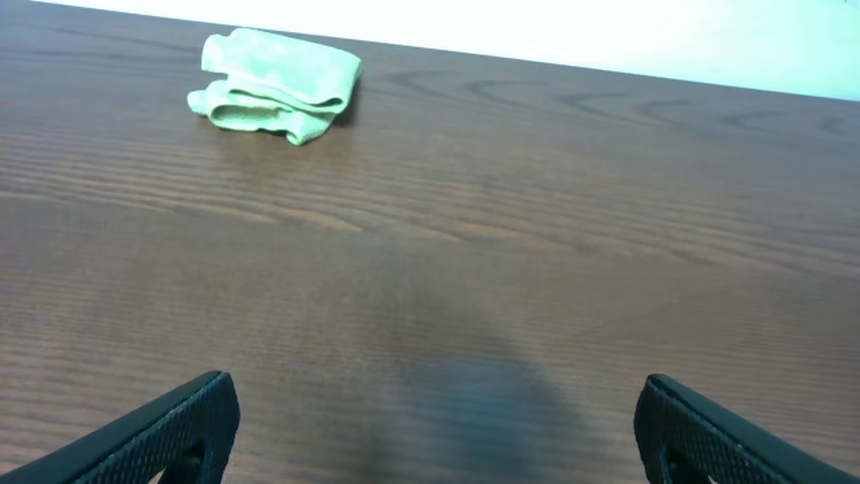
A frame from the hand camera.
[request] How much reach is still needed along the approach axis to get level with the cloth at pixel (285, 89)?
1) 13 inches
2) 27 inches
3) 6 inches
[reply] 1
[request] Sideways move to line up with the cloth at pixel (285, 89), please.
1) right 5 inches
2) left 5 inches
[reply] 2
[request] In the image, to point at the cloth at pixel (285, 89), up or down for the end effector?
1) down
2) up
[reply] 2
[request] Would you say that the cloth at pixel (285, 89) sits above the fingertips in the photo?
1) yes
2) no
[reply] 1
